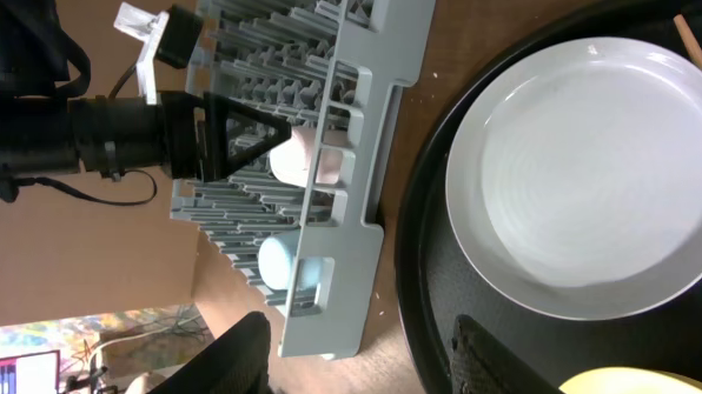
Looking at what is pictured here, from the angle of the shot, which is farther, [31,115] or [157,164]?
[157,164]

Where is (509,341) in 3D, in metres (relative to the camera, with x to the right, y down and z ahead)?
(0.125, 0.114, 0.300)

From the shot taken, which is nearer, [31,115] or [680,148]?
[680,148]

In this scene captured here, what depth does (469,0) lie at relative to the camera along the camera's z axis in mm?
350

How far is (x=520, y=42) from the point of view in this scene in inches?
11.23

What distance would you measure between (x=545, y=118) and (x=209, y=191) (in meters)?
0.550

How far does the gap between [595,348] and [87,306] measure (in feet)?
3.071

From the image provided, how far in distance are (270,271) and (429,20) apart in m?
0.305

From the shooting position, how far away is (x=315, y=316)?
1.307ft

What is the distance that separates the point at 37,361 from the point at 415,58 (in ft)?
8.807

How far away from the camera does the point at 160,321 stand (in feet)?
7.657

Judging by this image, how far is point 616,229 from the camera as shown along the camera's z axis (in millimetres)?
244

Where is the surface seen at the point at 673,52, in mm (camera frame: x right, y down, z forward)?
(181, -82, 209)

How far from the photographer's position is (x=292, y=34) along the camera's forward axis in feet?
1.786

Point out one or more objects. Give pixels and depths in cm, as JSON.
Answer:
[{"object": "pale plate", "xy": [596, 182], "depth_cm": 25.5}, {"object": "light blue cup", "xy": [278, 261], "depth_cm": 39.6}]

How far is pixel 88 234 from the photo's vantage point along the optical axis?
31.04 inches

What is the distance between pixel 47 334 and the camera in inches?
82.50

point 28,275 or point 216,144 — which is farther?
point 28,275
